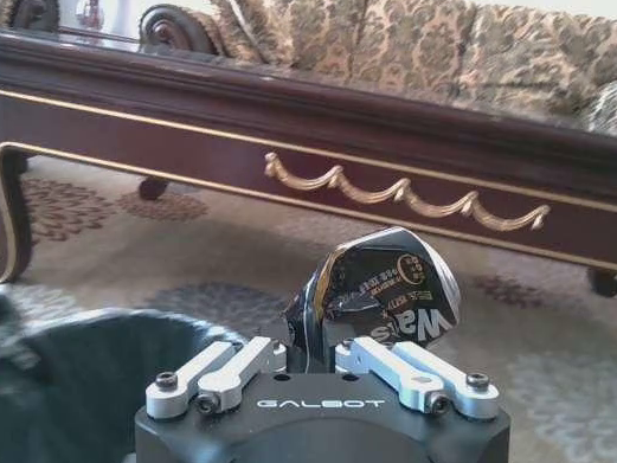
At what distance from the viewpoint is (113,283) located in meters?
1.025

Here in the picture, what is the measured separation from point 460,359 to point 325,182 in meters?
0.508

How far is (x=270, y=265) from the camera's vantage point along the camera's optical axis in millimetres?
1259

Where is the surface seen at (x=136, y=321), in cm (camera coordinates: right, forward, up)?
(-14.5, 38.5, -7.6)

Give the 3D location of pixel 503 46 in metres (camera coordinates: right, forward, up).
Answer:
(0.903, 2.178, 0.858)

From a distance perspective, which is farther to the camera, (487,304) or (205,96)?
(487,304)

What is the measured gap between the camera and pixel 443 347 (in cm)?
102.5

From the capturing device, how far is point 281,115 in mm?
736

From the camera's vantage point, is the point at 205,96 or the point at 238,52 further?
the point at 238,52

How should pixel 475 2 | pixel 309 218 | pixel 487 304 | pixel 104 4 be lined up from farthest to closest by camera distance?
pixel 104 4
pixel 475 2
pixel 309 218
pixel 487 304

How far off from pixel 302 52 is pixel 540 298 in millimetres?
1582

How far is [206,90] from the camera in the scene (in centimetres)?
72.8

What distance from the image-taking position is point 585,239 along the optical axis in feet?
2.454

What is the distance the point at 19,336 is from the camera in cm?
31.2

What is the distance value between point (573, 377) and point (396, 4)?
1.900 meters

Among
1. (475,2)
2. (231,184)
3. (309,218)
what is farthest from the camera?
(475,2)

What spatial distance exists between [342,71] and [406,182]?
162.3 centimetres

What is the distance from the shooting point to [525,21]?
2.180 m

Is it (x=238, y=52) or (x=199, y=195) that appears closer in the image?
(x=199, y=195)

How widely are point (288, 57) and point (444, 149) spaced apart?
1467 mm

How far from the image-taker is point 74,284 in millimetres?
994

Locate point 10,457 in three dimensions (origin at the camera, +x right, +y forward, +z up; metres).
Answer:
(-0.207, 0.308, -0.157)

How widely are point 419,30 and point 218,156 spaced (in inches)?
72.70
